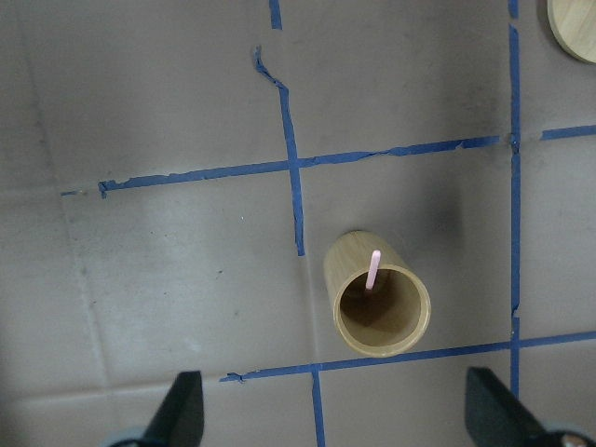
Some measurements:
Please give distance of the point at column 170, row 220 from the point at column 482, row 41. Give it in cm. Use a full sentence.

distance from the point at column 170, row 220 to the point at column 482, row 41 is roughly 37.3 cm

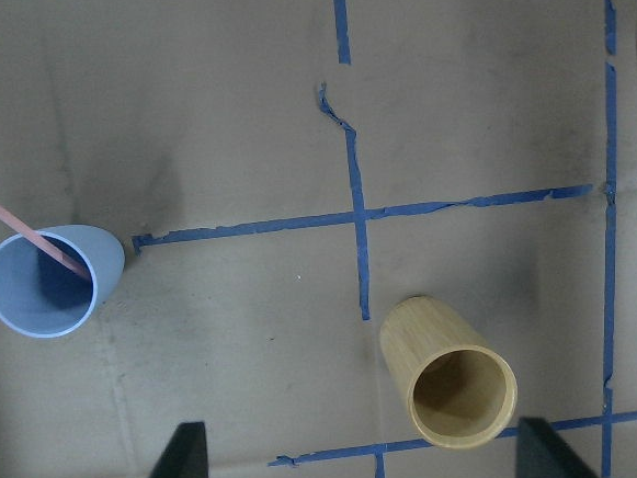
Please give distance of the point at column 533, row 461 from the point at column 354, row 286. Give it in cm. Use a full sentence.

distance from the point at column 533, row 461 to the point at column 354, row 286 is roughly 34.6 cm

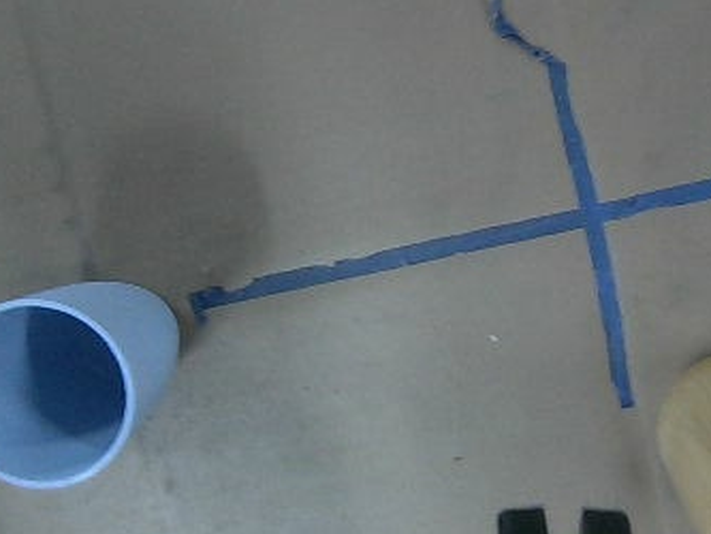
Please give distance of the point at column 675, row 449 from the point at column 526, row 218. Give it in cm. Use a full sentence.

distance from the point at column 675, row 449 to the point at column 526, row 218 is roughly 13.2 cm

